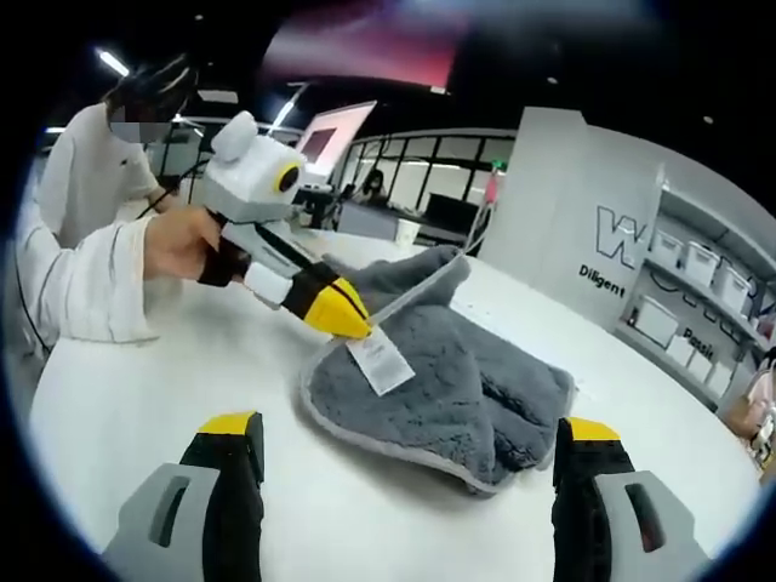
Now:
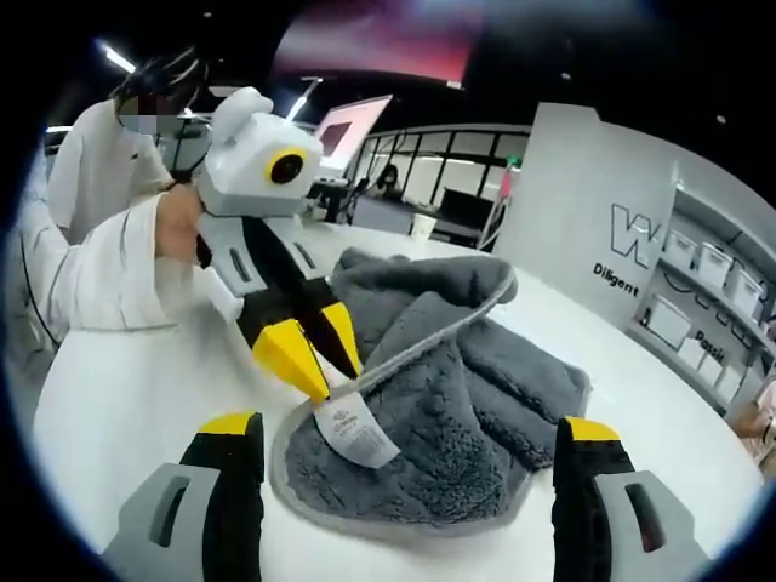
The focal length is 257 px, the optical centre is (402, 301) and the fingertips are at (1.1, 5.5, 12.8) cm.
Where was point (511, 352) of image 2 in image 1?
[491, 354]
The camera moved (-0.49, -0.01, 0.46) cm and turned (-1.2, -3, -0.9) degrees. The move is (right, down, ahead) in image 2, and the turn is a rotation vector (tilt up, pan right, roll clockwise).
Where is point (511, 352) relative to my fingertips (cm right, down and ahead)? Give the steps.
Same point in image 1: (491, 354)
Lens distortion: small
Corrected for the turn = (491, 354) rotated by (1.2, 3, 0.9) degrees = (505, 351)
Parallax in x = 505 − 511 = -6 px, too small to triangulate
Depth ≈ 24.1 cm
Right of the camera ≈ 11.0 cm
Down from the camera ≈ 5.1 cm
From the fingertips = (right, down, depth) − fingertips = (11.0, 5.1, 24.1) − (1.1, 5.5, 12.8) = (9.9, -0.4, 11.3) cm
Is that point where the fingertips would close? no
